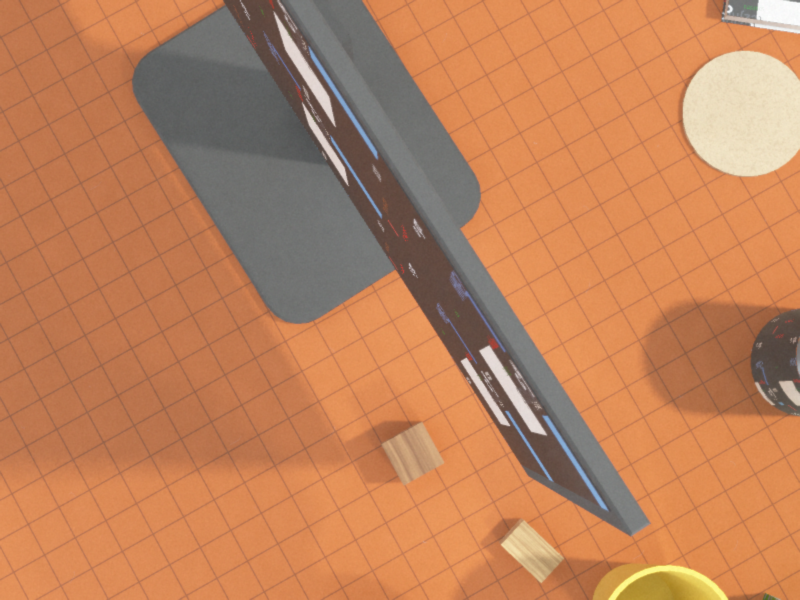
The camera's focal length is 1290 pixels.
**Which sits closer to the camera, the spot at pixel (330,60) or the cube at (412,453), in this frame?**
spot at pixel (330,60)

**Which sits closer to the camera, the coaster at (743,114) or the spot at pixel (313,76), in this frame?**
spot at pixel (313,76)

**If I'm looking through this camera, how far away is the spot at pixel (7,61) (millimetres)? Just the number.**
901

